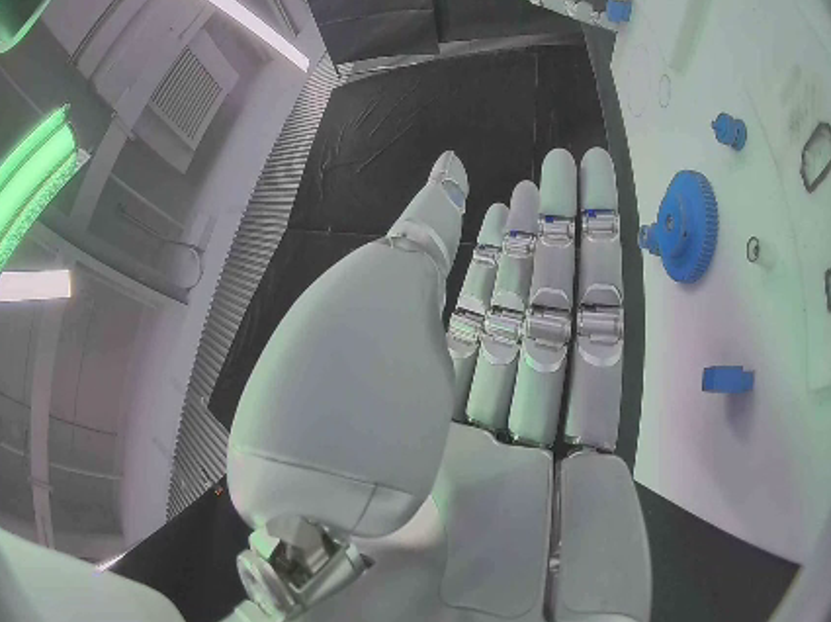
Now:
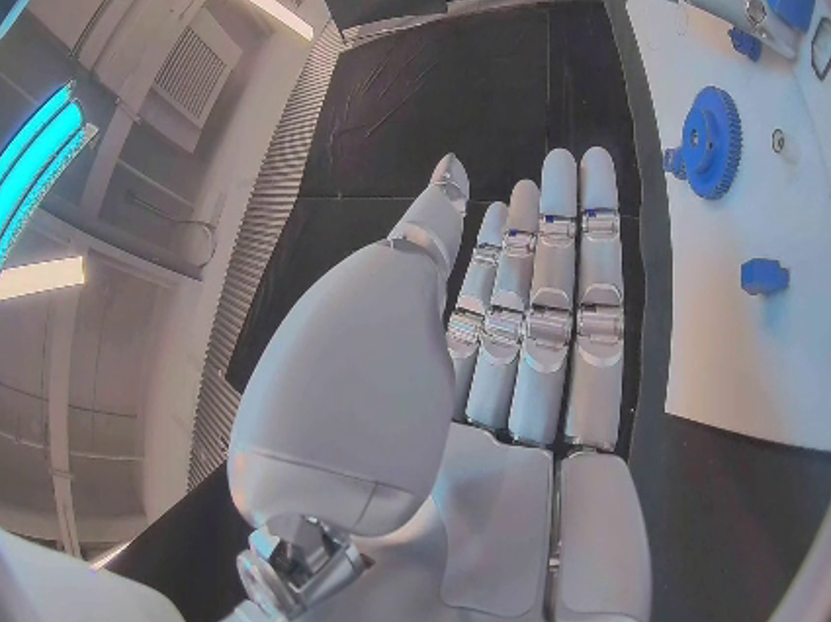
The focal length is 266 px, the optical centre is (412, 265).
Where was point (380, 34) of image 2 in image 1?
[373, 71]
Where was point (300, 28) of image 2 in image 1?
[296, 58]
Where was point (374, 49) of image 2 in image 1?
[367, 86]
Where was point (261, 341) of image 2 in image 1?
[245, 371]
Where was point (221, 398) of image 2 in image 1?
[203, 426]
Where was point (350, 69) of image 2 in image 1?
[344, 104]
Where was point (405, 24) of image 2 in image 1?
[398, 63]
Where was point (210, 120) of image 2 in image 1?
[203, 142]
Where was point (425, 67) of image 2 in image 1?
[415, 107]
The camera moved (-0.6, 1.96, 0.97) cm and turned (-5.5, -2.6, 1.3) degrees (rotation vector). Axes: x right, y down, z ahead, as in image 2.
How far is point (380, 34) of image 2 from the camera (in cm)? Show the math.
Same point in image 1: (373, 71)
Lens distortion: too large to triangulate
Depth ≈ 117.4 cm
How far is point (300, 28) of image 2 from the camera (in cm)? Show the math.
Same point in image 1: (296, 58)
Lens distortion: too large to triangulate
Depth ≈ 148.1 cm
